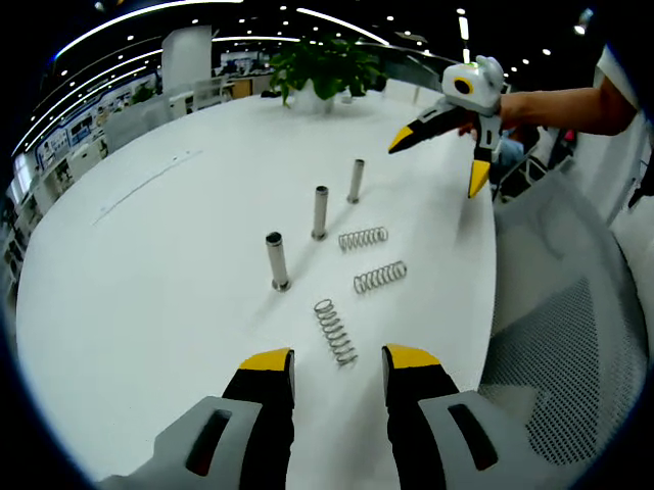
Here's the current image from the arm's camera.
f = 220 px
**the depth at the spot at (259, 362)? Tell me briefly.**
The distance between the lens and the spot at (259, 362) is 8.5 centimeters.

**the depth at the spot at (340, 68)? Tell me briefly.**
The distance between the lens and the spot at (340, 68) is 48.1 centimeters.

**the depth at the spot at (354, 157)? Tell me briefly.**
The distance between the lens and the spot at (354, 157) is 38.4 centimeters.

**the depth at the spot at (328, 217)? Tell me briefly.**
The distance between the lens and the spot at (328, 217) is 25.6 centimeters.

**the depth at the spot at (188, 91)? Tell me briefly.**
The distance between the lens and the spot at (188, 91) is 180.6 centimeters.

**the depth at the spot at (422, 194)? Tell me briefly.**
The distance between the lens and the spot at (422, 194) is 32.0 centimeters.

